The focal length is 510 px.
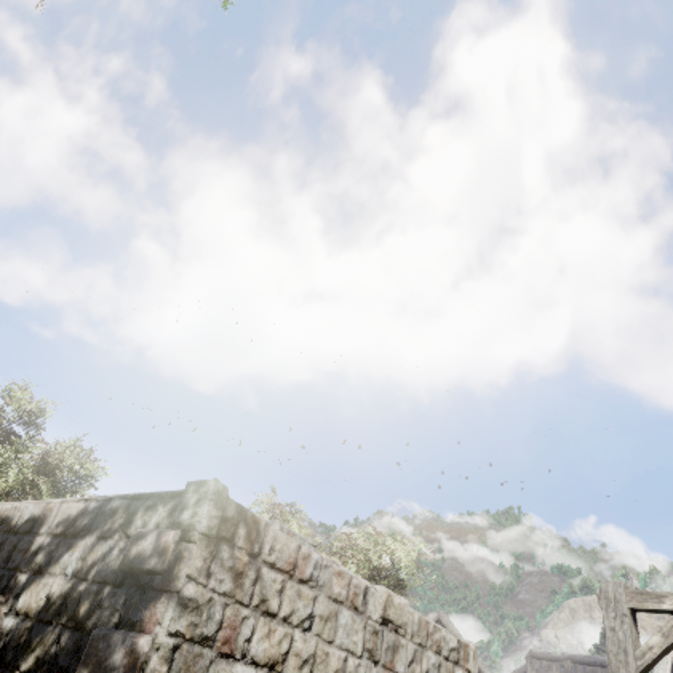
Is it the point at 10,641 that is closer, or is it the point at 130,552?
the point at 130,552

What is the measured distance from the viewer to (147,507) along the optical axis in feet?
17.8

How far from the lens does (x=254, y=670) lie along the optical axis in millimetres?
4991

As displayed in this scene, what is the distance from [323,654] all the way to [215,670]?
1.54m

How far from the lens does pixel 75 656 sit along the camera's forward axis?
15.5ft

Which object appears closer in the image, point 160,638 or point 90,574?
point 160,638

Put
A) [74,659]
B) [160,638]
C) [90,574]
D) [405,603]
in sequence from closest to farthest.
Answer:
[160,638]
[74,659]
[90,574]
[405,603]

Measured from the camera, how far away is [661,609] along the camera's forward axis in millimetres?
6154

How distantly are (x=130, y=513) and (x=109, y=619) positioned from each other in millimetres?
1041

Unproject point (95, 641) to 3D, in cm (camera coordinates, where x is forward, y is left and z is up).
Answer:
(458, 211, -263)

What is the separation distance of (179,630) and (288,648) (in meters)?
1.42

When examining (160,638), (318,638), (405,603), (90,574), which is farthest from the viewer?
(405,603)

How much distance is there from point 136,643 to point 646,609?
5.62m

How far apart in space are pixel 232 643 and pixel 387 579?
10.7 m

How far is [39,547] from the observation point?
6.21 metres

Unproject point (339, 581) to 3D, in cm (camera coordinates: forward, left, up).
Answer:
(623, -2, -285)

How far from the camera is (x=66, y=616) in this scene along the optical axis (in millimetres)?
5132

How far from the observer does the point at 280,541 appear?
5.59 metres

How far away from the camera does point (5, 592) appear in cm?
605

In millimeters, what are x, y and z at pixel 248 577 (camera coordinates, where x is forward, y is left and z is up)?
(5145, 872, -2335)

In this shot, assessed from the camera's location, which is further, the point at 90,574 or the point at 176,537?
the point at 90,574

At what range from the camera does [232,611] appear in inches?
194

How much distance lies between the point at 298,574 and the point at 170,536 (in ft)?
5.18
